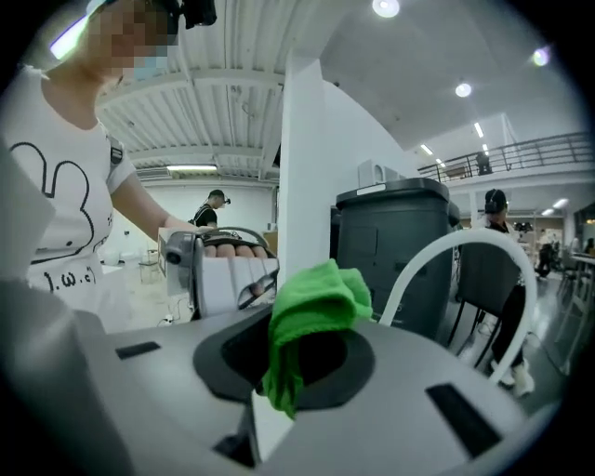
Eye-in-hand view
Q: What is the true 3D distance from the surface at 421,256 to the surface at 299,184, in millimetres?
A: 618 millimetres
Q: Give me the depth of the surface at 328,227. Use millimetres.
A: 722 millimetres
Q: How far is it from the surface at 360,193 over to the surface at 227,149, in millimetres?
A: 2891 millimetres
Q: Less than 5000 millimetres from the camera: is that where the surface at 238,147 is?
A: Yes
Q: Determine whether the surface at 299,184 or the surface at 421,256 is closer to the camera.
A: The surface at 421,256
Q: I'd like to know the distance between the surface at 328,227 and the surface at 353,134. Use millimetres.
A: 1970 millimetres
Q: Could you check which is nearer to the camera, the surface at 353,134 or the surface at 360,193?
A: The surface at 360,193
